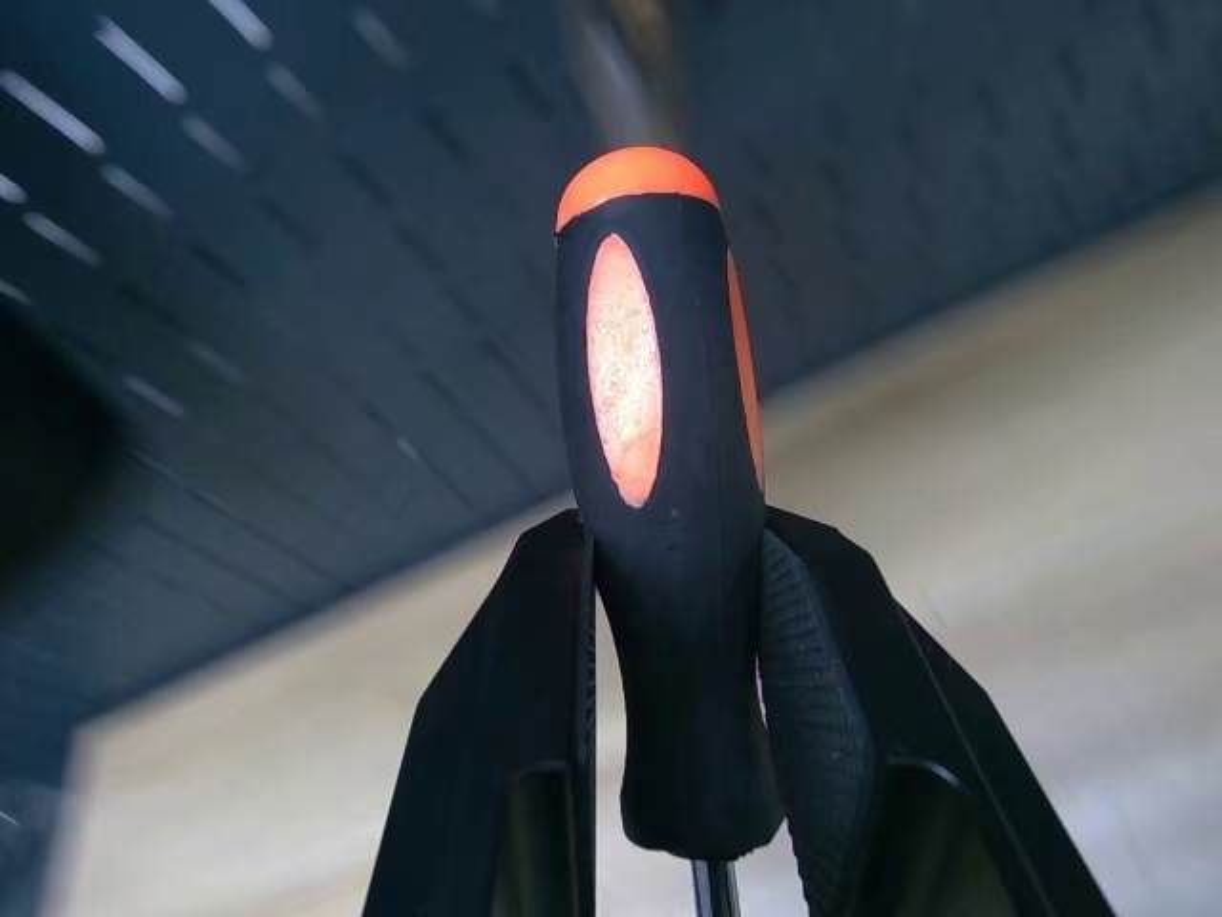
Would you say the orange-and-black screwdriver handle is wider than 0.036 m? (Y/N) N
